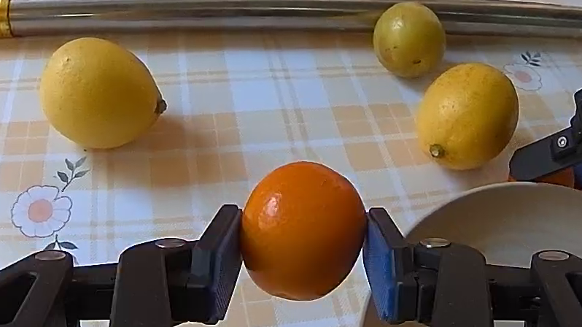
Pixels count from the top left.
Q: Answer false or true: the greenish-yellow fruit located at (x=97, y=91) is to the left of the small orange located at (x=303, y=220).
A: true
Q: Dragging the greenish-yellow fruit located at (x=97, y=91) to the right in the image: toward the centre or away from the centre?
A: toward the centre
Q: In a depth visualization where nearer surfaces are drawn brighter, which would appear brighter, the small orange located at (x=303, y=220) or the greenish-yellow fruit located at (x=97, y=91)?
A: the small orange
